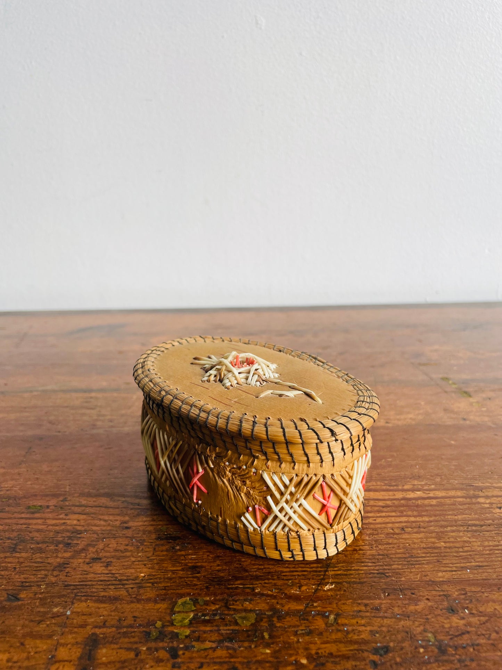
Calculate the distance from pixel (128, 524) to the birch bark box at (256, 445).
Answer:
Around 3.0 inches, point to point.
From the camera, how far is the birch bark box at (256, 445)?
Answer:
Maybe 10.5 inches.
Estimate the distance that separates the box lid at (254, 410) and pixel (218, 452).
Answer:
approx 0.8 inches
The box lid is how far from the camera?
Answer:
Close to 10.9 inches.
